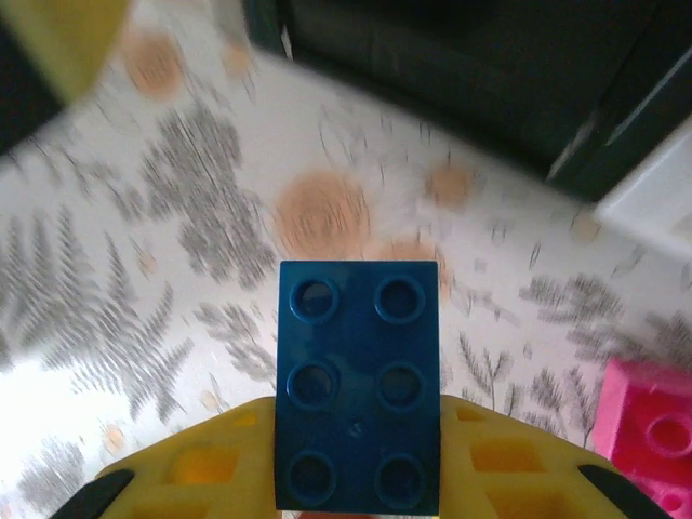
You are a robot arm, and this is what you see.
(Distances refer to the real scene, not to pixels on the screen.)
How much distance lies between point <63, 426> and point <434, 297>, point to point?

Best guess: 0.252 m.

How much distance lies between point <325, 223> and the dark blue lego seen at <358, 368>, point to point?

Best guess: 0.102 m.

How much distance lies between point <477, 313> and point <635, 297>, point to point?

Best guess: 0.053 m.

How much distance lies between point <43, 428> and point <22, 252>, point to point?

Best guess: 0.102 m.

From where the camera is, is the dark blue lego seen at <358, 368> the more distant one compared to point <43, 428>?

no

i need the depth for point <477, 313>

The camera is 0.160 m from point <477, 313>.

